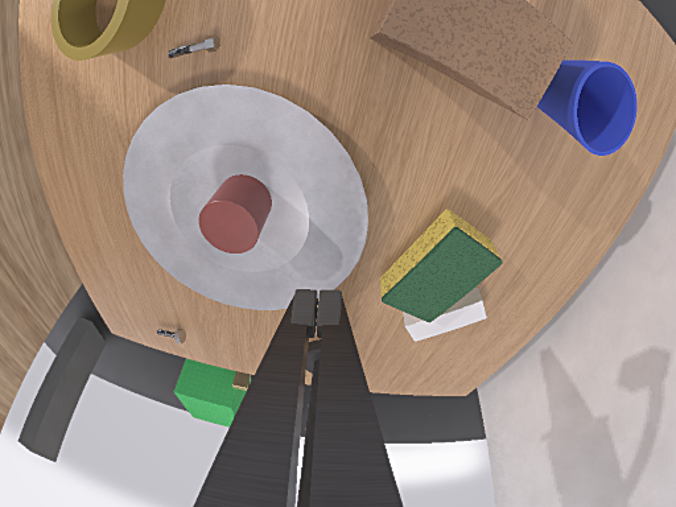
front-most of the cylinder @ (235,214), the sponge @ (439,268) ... The cylinder.
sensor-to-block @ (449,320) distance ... 0.33 m.
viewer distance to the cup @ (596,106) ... 0.14 m.
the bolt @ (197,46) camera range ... 0.17 m.
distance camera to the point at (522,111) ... 0.13 m.
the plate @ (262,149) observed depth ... 0.23 m.
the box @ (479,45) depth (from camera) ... 0.11 m.
